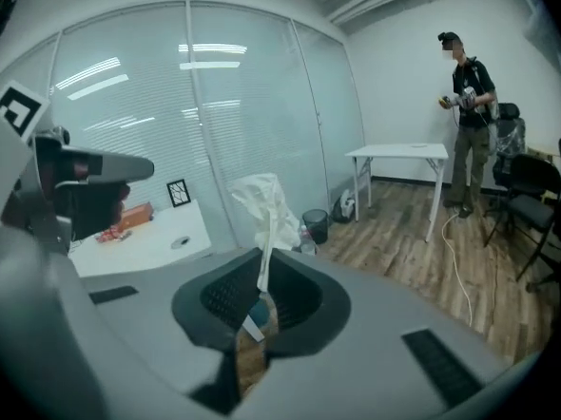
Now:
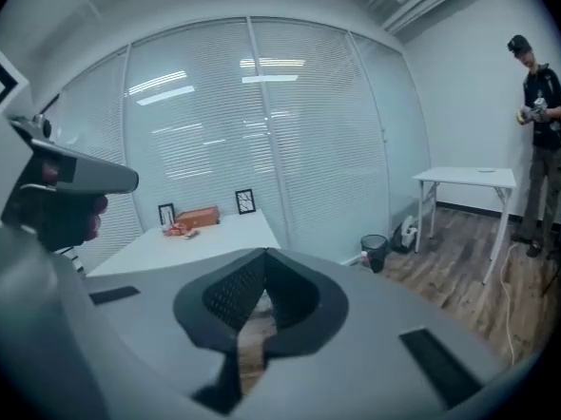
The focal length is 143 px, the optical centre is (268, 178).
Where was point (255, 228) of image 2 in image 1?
[191, 220]
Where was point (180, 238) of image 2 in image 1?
[113, 242]
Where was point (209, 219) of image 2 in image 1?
[142, 216]
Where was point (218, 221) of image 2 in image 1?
[151, 218]
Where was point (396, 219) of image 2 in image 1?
[334, 194]
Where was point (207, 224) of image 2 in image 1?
[140, 223]
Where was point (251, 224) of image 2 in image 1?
[187, 216]
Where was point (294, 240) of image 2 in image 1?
[234, 226]
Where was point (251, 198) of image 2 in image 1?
[184, 188]
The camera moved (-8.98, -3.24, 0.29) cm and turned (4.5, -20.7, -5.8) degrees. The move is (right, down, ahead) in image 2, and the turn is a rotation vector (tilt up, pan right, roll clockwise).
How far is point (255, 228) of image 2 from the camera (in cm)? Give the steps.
In image 1: (191, 220)
Lens distortion: too large to triangulate
Estimated depth ≈ 65.4 cm
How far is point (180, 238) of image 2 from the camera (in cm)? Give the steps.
In image 1: (113, 242)
Lens distortion: too large to triangulate
Estimated depth ≈ 62.2 cm
